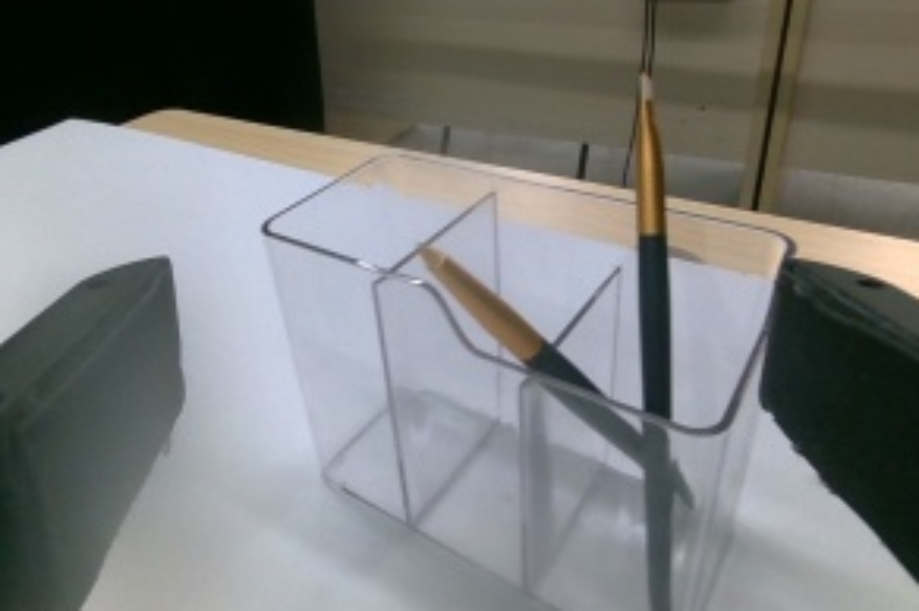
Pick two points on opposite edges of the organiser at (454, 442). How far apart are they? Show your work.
True span ≈ 11.2 cm
Edges: (458, 553), (543, 184)
Span in the image = √((543 − 458)² + (553 − 184)²) = 379 px
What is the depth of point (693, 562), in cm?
15.2
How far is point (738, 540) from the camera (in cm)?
20.1
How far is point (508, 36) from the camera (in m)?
1.540
